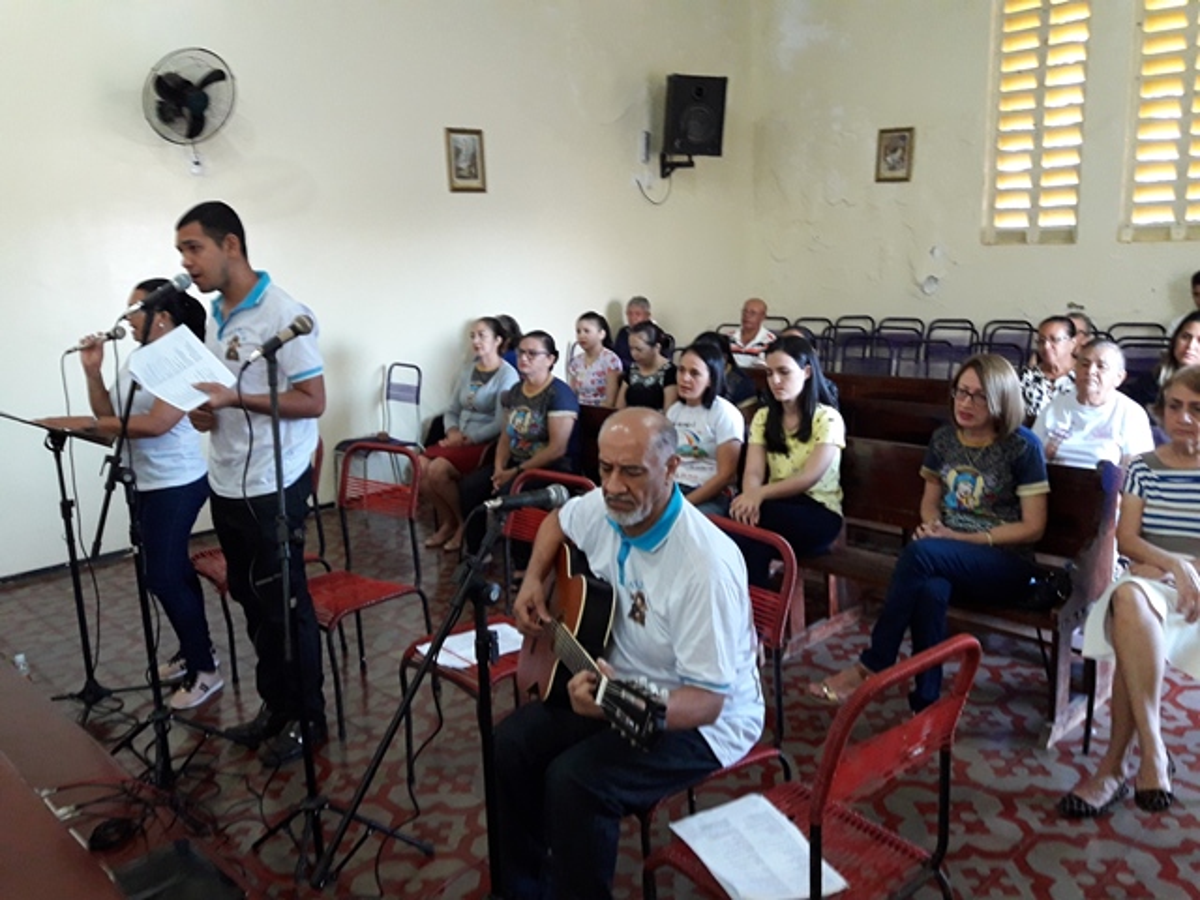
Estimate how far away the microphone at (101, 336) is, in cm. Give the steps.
Opposite edges: (66, 354), (125, 327)
True size across the view ≈ 23.0 cm
Size in the image = √((125 - 66)² + (354 - 327)²) = 65 px
Focal length ≈ 970 px
Depth = focal length · true size / size in the image = 970 · 23.0 / 65 = 343.2 cm
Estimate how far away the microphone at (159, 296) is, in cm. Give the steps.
Opposite edges: (119, 319), (190, 276)
True size across the view ≈ 22.5 cm
Size in the image = √((190 - 119)² + (319 - 276)²) = 83 px
Depth = focal length · true size / size in the image = 970 · 22.5 / 83 = 263.0 cm
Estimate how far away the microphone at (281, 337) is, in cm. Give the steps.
Opposite edges: (245, 360), (314, 320)
True size across the view ≈ 20.2 cm
Size in the image = √((314 - 245)² + (360 - 320)²) = 80 px
Depth = focal length · true size / size in the image = 970 · 20.2 / 80 = 244.9 cm
